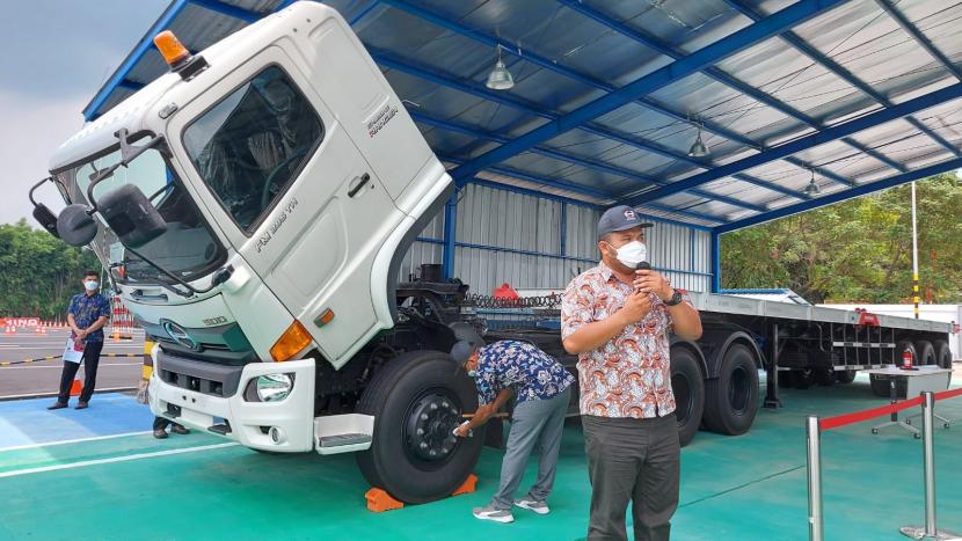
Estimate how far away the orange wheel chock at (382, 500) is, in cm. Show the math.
Opposite edges: (365, 503), (404, 503)
True size ≈ 26.3 cm
Apparent size = 404 - 365 = 39 px
Focal length ≈ 660 px
Depth = focal length × true size / apparent size = 660 × 26.3 / 39 = 445.1 cm
